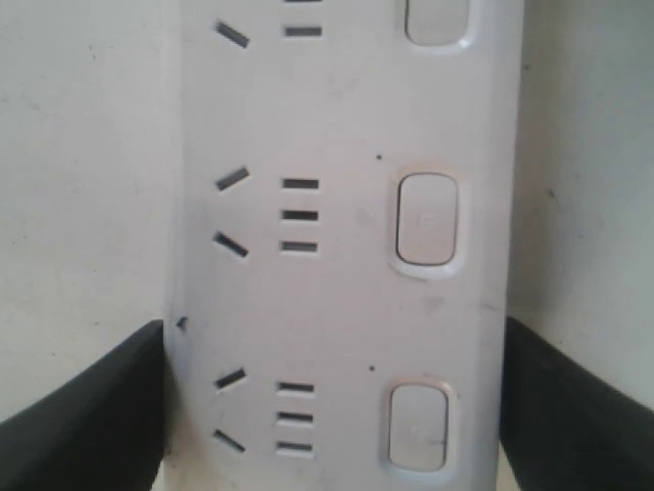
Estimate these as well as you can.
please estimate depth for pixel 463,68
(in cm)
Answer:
About 8.6 centimeters.
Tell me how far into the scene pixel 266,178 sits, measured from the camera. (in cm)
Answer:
About 9.5 centimeters.
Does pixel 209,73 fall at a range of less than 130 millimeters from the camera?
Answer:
Yes.
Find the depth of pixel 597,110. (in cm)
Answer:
About 11.4 centimeters.
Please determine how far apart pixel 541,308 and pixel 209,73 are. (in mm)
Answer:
About 92 millimeters.
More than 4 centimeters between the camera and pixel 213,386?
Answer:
Yes.
